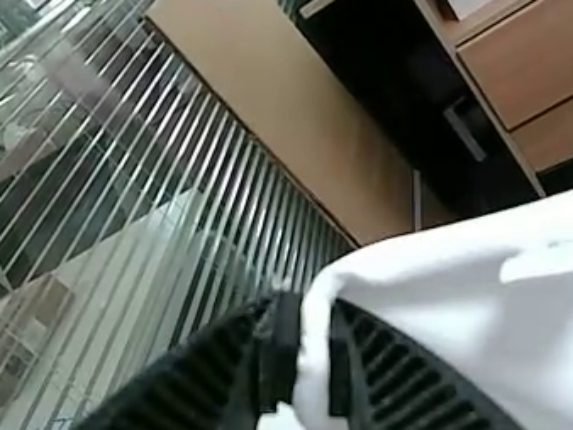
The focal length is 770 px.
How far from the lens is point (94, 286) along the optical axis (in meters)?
0.857

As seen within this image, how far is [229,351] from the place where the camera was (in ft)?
0.370

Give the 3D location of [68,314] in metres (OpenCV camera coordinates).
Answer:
(-0.223, 0.101, 0.813)

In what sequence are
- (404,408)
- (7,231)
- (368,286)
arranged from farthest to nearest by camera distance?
(7,231), (368,286), (404,408)

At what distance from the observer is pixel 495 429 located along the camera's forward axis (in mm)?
92

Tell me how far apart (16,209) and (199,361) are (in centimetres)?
76.2

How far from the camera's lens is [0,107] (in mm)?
868

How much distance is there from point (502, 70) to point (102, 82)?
806mm

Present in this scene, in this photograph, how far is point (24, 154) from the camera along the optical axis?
862 millimetres

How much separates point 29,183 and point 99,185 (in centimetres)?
9.7

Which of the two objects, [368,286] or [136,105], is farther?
[136,105]

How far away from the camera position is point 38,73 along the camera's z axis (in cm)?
93.5

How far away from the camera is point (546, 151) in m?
1.565

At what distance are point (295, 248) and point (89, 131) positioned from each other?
407 millimetres

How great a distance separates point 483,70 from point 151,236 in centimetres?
80.6

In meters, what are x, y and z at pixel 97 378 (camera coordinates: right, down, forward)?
(-0.190, 0.164, 0.800)

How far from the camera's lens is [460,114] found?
70.42 inches

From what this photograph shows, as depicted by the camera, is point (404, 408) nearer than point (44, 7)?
Yes

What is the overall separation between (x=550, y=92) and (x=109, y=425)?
4.986 feet

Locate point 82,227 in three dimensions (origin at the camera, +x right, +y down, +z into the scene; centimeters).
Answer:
(-22.9, 1.4, 88.3)

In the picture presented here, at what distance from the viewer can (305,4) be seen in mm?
1618

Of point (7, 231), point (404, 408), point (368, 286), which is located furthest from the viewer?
point (7, 231)
